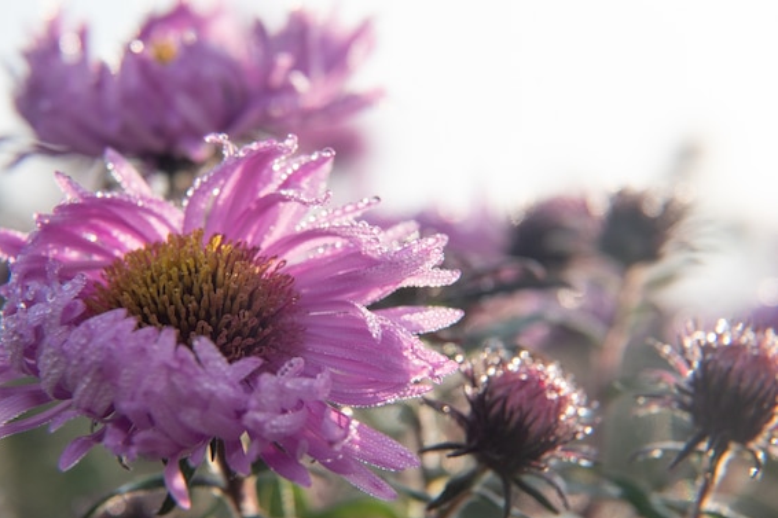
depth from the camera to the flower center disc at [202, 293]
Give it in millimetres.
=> about 116 mm
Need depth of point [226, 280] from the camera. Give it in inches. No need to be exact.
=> about 5 in
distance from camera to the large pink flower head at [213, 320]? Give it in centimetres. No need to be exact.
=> about 11 cm
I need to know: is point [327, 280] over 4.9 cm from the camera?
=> yes
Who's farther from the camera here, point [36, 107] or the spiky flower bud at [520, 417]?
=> point [36, 107]
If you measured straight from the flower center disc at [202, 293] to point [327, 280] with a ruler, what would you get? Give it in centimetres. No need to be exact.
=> about 1 cm
